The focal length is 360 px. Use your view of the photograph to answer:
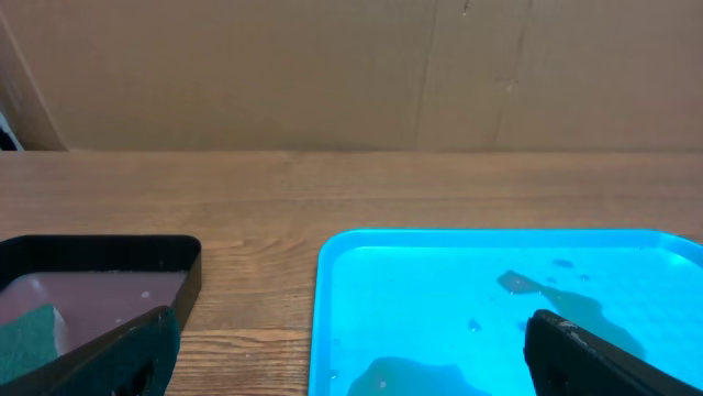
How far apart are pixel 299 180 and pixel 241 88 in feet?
0.601

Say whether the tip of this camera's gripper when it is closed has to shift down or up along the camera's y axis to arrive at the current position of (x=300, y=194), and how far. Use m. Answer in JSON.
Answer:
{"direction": "up", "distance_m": 0.040}

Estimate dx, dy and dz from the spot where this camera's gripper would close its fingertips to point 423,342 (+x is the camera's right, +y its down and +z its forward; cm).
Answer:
(5.7, 8.1, 18.8)

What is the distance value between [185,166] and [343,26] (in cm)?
32.0

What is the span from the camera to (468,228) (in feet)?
1.407

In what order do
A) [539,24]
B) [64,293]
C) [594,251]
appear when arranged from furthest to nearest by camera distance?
[539,24]
[594,251]
[64,293]

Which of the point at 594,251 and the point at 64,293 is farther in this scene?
the point at 594,251

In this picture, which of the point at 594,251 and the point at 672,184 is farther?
the point at 672,184

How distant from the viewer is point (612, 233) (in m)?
0.397

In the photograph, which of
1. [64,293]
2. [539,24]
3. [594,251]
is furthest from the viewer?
[539,24]

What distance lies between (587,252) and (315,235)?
11.82 inches

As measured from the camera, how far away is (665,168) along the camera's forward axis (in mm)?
585

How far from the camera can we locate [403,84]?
56.5cm

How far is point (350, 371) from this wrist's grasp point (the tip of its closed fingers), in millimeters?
189

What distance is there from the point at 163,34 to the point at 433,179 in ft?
1.487

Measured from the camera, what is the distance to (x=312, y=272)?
354 mm

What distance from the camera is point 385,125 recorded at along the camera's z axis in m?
0.601

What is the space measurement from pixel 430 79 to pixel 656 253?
0.370 meters

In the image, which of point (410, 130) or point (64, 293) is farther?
point (410, 130)

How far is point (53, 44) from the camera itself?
20.76 inches

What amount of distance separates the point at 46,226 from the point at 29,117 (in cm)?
30.4

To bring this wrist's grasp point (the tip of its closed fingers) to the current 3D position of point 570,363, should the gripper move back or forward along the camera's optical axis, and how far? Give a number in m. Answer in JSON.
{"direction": "back", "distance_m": 0.019}

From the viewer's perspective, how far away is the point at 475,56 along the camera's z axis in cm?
54.5

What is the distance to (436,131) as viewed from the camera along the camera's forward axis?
0.609 metres

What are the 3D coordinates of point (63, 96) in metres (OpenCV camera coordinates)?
(-0.468, -0.165, 0.568)

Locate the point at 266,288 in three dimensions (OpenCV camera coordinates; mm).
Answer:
(-81, 84, 333)

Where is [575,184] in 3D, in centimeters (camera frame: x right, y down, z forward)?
(33.3, -2.2, 53.2)
